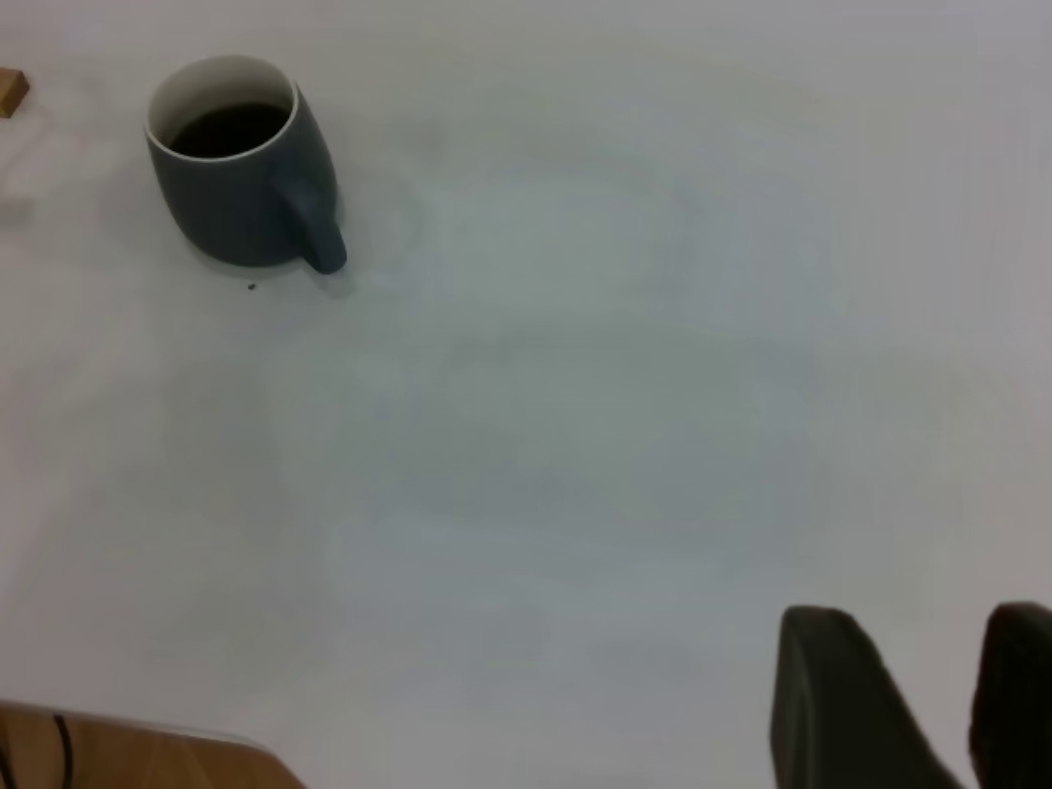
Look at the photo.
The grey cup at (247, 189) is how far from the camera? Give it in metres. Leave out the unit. 0.535
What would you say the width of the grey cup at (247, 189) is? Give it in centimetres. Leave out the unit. 9.2
